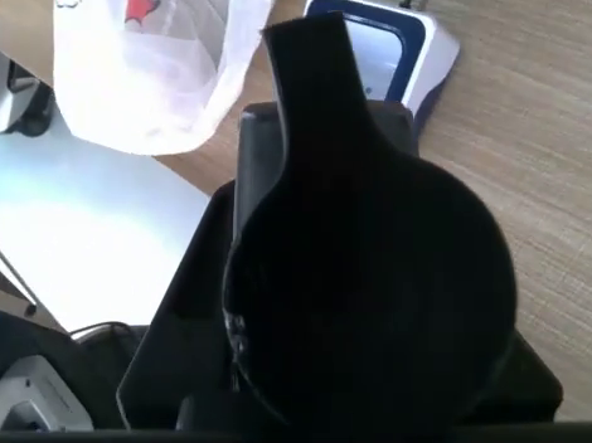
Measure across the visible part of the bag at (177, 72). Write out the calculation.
Actual size ~ 15.4 cm
Edge pixels: (54, 72), (246, 72)
Size in pixels = 246 - 54 = 192 px
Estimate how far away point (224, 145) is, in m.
0.414
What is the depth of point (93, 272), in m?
1.683
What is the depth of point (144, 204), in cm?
151.6
